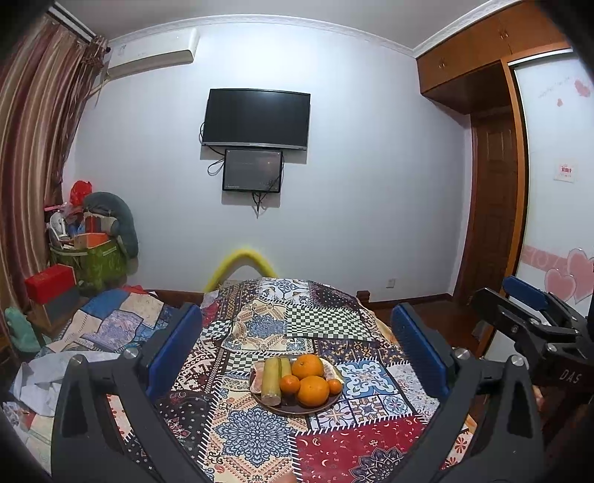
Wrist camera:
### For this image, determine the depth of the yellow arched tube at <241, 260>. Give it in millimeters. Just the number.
1609

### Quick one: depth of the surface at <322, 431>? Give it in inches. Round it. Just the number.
11

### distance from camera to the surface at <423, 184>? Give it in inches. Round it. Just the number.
69

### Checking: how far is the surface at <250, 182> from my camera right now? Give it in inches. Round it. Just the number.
57

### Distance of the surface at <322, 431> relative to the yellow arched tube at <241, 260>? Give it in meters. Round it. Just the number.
1.41

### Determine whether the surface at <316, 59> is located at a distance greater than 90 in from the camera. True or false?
False.

